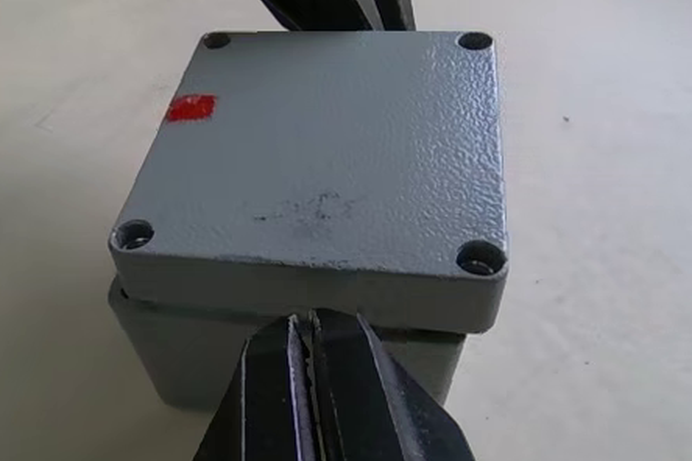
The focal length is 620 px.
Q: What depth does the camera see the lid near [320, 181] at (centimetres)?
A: 10.8
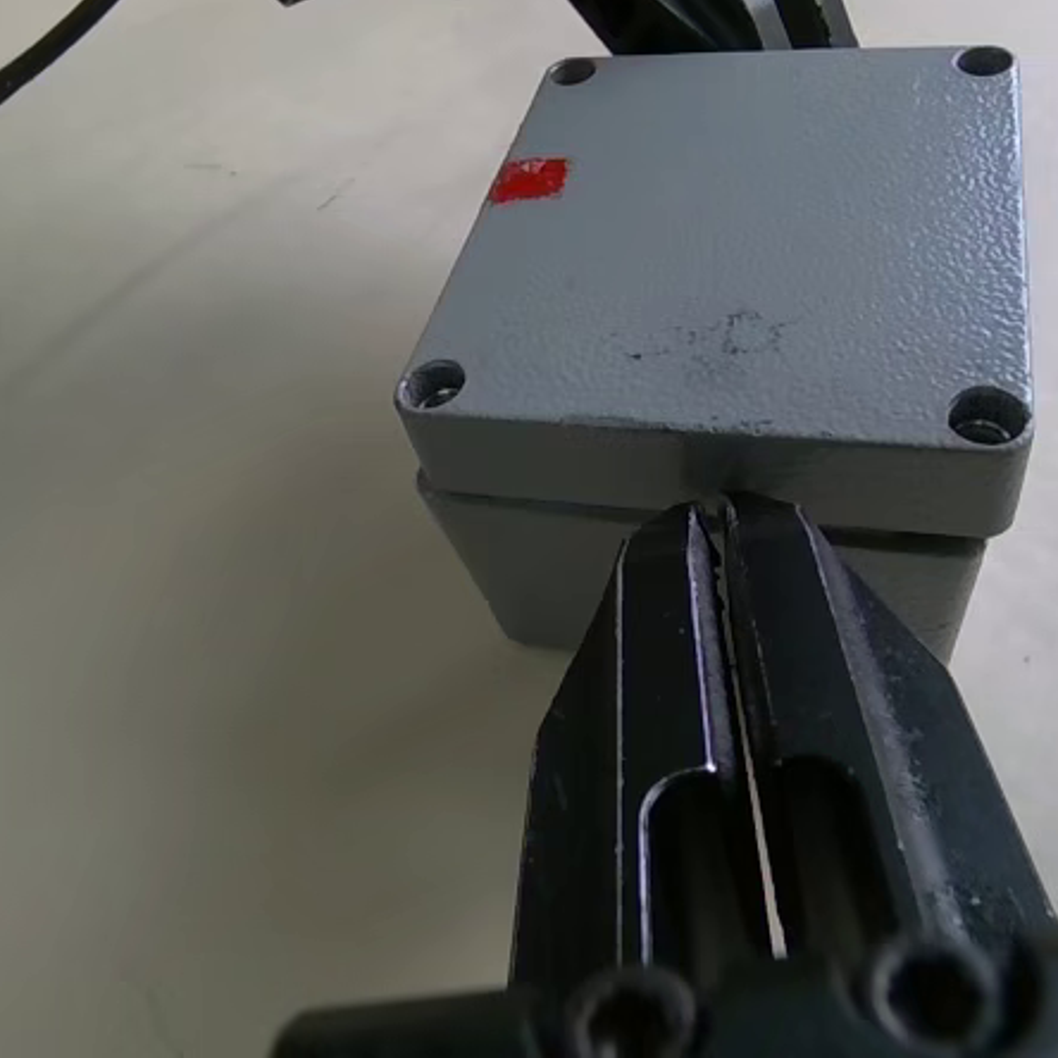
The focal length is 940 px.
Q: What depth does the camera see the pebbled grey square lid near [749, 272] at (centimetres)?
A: 11.0
